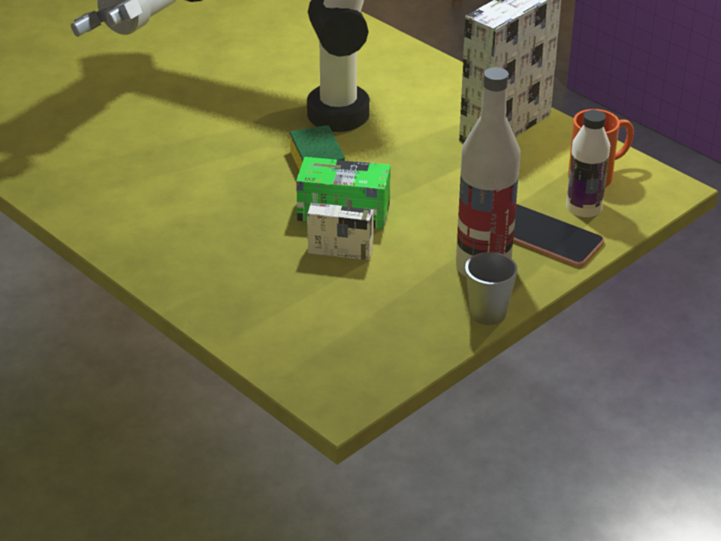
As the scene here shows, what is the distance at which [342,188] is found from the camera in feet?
6.952

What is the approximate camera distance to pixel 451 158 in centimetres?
229.2

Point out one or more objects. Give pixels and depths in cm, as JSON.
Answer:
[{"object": "cup", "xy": [490, 286], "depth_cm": 193.7}]

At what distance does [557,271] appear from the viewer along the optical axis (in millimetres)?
2077

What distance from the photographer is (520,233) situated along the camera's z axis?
2.132 m

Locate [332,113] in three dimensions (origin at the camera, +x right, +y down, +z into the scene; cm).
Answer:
(-4.3, -23.9, 232.8)

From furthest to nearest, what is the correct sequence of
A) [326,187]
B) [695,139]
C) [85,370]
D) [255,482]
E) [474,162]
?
[695,139] → [85,370] → [255,482] → [326,187] → [474,162]

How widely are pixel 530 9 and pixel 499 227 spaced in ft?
1.274

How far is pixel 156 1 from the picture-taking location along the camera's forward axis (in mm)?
2244

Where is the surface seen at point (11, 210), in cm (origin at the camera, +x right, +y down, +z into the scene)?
(-50.2, -8.7, 219.9)

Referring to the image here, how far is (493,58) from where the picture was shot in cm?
219.8

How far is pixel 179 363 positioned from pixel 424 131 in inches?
34.72

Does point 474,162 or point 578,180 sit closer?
point 474,162

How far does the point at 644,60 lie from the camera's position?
3.583 metres

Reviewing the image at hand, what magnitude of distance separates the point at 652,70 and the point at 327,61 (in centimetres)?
148.5

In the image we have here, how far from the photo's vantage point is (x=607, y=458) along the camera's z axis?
2794 millimetres

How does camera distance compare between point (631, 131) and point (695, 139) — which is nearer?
point (631, 131)

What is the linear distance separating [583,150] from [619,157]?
0.524 feet
